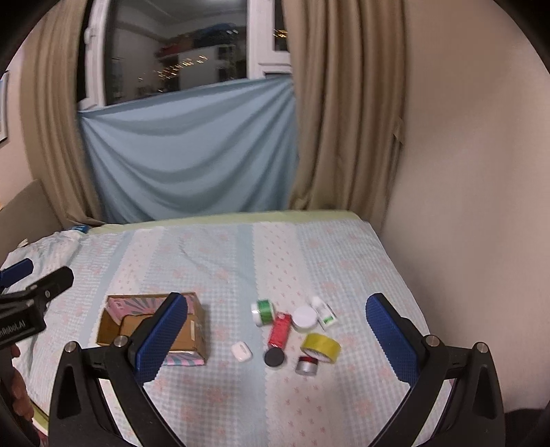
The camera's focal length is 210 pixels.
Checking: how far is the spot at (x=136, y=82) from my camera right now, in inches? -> 26.8 in
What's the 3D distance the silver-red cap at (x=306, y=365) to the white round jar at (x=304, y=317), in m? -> 0.134 m
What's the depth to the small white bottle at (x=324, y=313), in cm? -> 55.2 cm
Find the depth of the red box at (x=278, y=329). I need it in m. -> 0.493 m
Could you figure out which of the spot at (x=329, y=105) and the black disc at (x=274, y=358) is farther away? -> the spot at (x=329, y=105)
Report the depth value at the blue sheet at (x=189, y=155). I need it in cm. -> 94.1 cm
